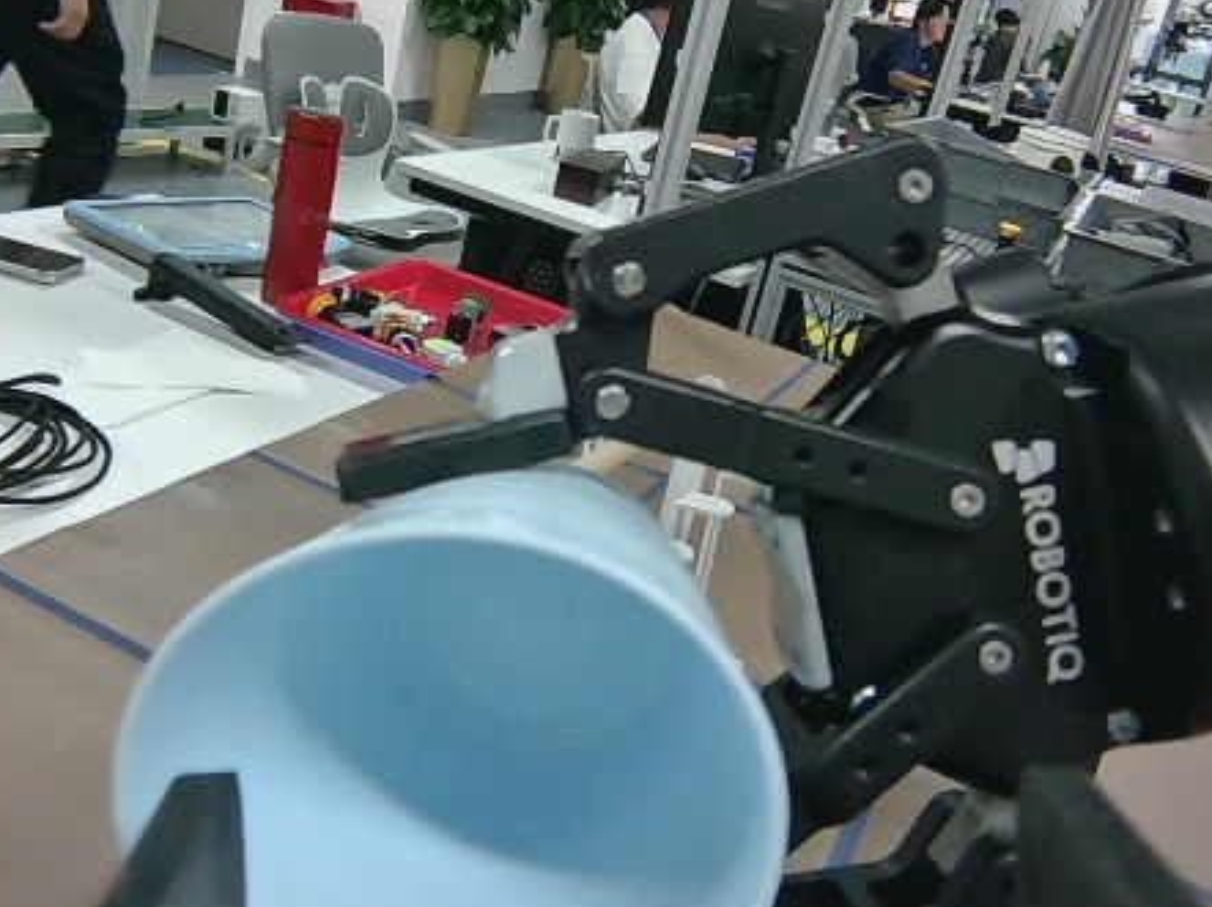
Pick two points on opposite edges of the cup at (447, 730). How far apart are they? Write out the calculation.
Physical size ≈ 8.5 cm
Endpoints: (122, 730), (771, 730)
Apparent size = 771 - 122 = 649 px
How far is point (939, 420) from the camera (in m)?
0.20
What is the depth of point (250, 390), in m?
1.05
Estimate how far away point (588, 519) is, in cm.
17.8
